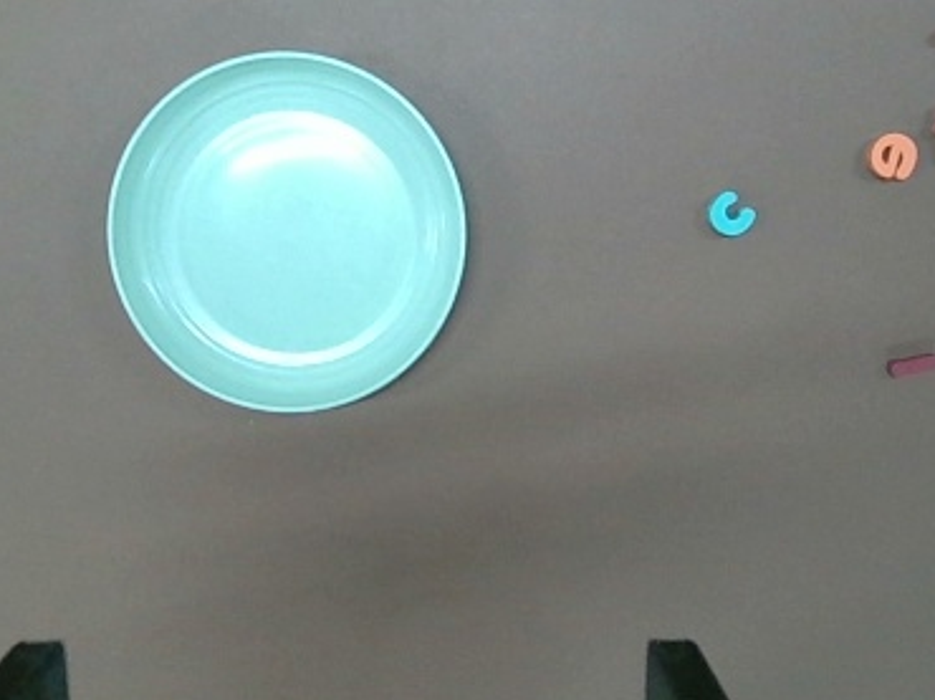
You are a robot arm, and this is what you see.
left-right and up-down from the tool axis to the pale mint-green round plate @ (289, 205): left: 0.065 m, up: 0.076 m
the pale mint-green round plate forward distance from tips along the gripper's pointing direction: 0.397 m
